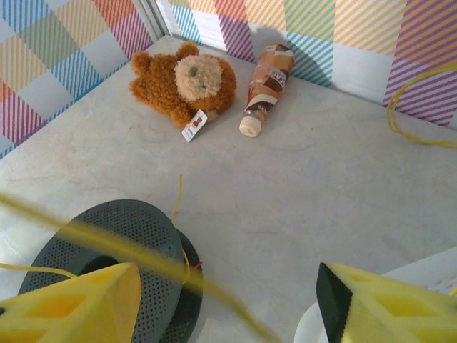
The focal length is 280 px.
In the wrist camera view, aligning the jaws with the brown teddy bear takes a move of 7.4 centimeters left and 0.1 centimeters up.
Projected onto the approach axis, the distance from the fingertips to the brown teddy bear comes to 40.2 centimeters.
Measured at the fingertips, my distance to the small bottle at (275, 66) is 41.8 centimeters.
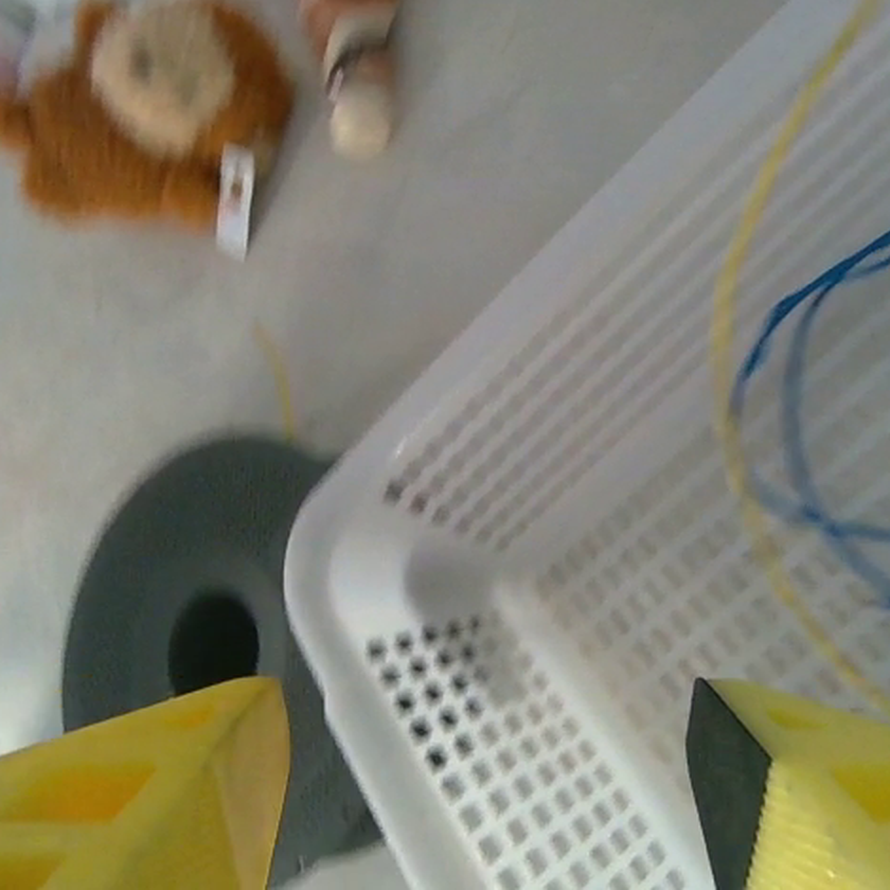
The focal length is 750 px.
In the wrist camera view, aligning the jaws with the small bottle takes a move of 7.6 centimeters left and 10.2 centimeters up.
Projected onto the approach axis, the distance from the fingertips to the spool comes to 20.0 centimeters.
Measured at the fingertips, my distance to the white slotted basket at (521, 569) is 24.3 centimeters.
